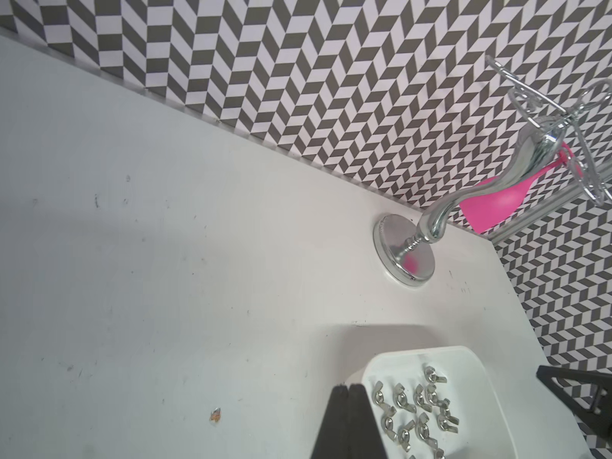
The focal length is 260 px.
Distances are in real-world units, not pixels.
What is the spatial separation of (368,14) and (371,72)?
7.2 cm

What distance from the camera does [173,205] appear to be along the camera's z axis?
0.34 metres

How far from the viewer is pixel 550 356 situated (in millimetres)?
609

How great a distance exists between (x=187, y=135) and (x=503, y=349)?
710mm

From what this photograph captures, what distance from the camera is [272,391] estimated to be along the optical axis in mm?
276

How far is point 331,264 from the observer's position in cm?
41.0

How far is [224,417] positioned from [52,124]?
0.36m

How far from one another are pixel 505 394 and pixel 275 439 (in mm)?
450

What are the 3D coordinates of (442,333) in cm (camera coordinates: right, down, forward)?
(25.1, 17.8, 44.1)

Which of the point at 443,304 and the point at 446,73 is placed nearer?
the point at 446,73

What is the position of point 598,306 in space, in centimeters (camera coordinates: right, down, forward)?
(71.9, 17.6, 55.1)

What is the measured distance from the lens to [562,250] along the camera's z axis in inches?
25.20

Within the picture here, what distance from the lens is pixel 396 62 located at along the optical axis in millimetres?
400

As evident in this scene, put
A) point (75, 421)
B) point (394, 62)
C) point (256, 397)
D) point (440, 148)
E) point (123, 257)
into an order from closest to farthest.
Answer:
point (75, 421) → point (256, 397) → point (123, 257) → point (394, 62) → point (440, 148)

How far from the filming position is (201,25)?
1.181 feet

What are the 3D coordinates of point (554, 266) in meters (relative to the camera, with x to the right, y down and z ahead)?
(0.695, 0.095, 0.648)

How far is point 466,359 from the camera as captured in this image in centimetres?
35.5

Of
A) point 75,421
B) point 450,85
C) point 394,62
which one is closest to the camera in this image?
point 75,421

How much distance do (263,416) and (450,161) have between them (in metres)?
0.57

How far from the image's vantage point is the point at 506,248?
0.77m

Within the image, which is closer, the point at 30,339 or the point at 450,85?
the point at 30,339

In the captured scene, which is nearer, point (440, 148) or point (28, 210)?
point (28, 210)

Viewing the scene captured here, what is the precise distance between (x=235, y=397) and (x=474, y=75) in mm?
558
